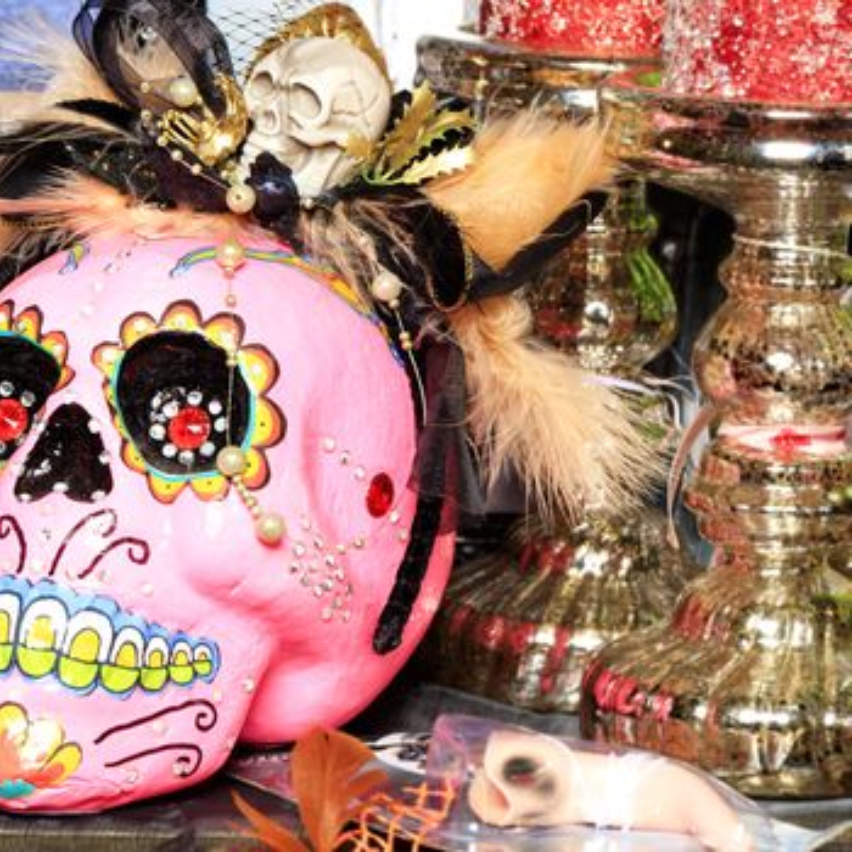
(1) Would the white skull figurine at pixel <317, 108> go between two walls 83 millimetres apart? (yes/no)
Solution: Yes.
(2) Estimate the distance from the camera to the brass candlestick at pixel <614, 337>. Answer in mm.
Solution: 1256 millimetres.
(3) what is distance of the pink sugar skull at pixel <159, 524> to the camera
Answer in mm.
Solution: 1094 millimetres.
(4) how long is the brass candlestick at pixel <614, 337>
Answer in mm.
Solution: 213 millimetres.
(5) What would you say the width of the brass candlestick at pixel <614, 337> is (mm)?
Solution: 82 millimetres.
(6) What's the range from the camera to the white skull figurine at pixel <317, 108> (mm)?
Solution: 1140 millimetres.
